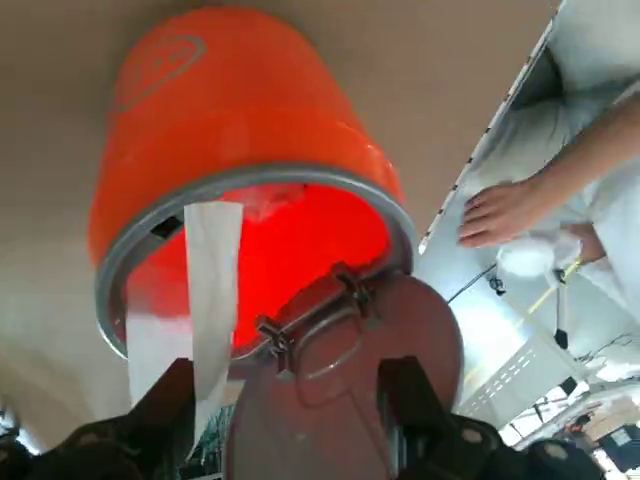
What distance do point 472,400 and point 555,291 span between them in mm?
868

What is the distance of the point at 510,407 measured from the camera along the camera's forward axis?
2.218 metres

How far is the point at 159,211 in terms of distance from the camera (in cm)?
14.8

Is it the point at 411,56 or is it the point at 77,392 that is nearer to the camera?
the point at 411,56

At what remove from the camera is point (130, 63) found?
251 millimetres

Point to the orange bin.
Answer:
(241, 191)

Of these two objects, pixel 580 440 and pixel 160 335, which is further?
pixel 580 440

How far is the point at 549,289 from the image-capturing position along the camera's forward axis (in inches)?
95.20

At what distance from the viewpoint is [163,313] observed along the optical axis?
20.1cm

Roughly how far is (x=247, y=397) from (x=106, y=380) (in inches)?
17.09

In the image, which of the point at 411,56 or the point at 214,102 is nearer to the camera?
the point at 214,102

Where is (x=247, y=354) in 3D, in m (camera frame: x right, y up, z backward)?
(-0.049, -0.072, -0.252)

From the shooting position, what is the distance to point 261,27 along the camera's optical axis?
0.246 meters

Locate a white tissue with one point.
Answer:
(205, 301)

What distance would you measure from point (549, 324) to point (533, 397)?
0.726m

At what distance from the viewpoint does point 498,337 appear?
269.5cm

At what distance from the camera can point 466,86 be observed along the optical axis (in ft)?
1.255

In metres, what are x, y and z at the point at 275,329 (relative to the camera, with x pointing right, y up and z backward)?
(-0.030, -0.055, -0.247)

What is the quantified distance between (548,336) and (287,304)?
6.947 feet
